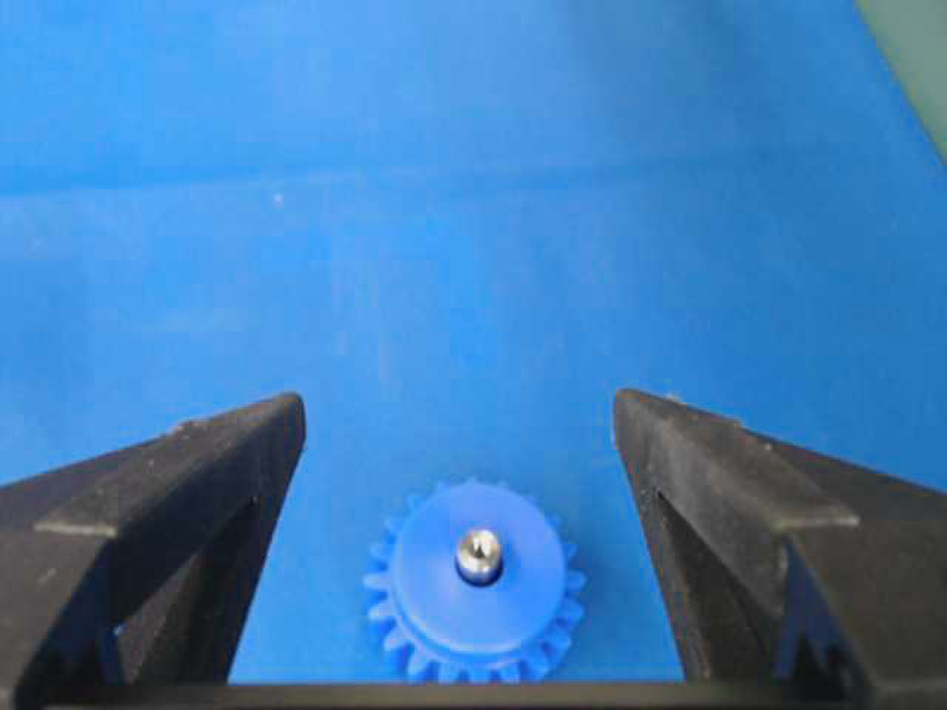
the shaft real width - 1.2 cm.
